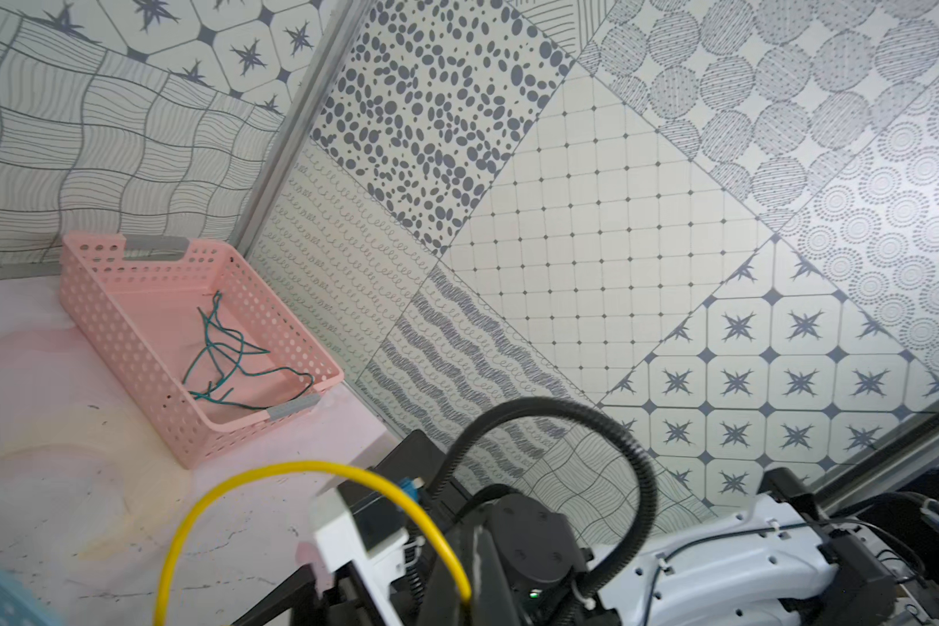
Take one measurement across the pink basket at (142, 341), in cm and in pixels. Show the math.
True size ≈ 22.5 cm
Edge pixels: (116, 375), (254, 272)
Size in the image = √((254 − 116)² + (375 − 272)²) = 172 px
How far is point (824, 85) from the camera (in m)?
0.47
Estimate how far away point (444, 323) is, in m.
0.70
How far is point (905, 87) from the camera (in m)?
0.45
